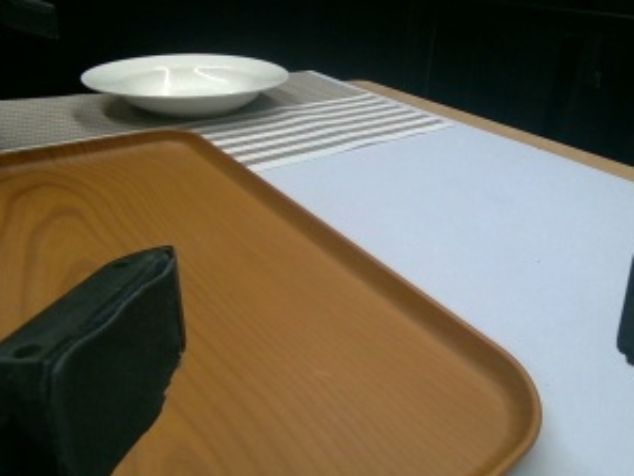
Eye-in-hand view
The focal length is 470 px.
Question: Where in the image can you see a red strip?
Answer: Red strip not found

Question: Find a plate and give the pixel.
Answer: (184, 80)

